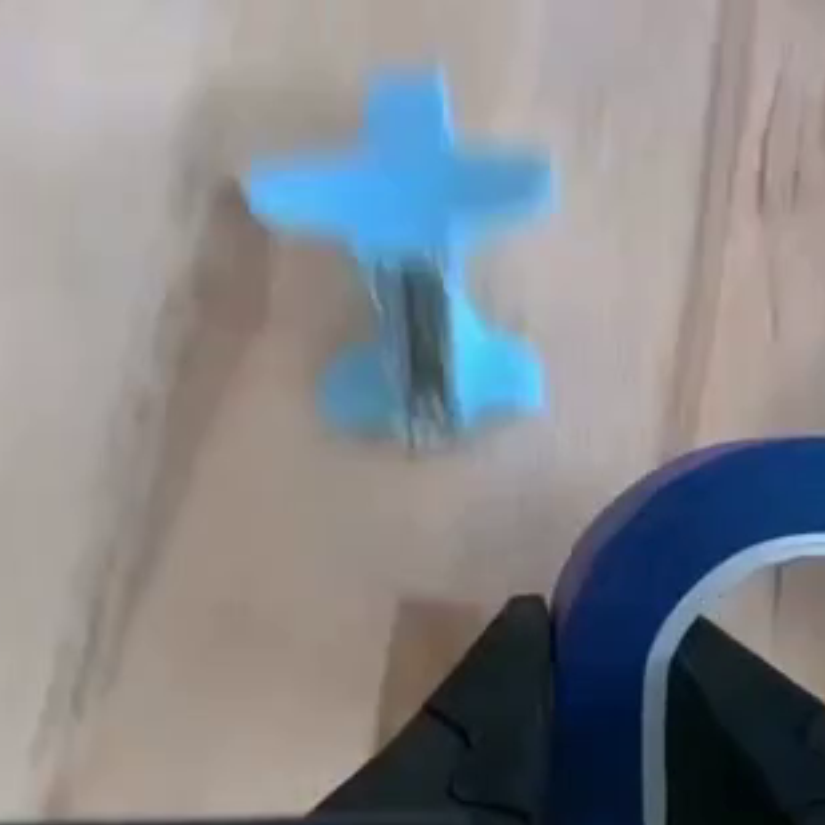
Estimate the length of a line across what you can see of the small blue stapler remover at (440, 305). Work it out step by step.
Real span ~ 5.2 cm
Opposite edges: (368, 97), (480, 419)
Span in pixels = sqrt((480 - 368)**2 + (419 - 97)**2) = 341 px
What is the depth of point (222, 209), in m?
0.148
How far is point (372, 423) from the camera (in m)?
0.145
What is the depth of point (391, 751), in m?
0.067
